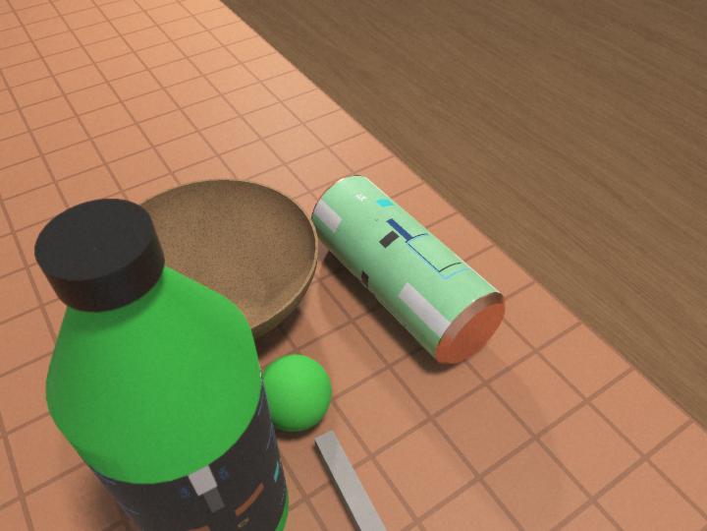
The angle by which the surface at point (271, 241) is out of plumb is 47 degrees.
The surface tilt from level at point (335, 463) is 1 degree.
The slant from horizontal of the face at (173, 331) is 61 degrees.
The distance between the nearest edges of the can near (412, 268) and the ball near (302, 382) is 55 millimeters.
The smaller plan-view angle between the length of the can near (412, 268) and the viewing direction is 36 degrees.
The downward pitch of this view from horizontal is 48 degrees.
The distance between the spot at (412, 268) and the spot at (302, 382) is 90 millimeters.
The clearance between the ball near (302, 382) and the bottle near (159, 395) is 10 millimeters.
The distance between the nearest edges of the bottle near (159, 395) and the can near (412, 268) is 101 millimeters.
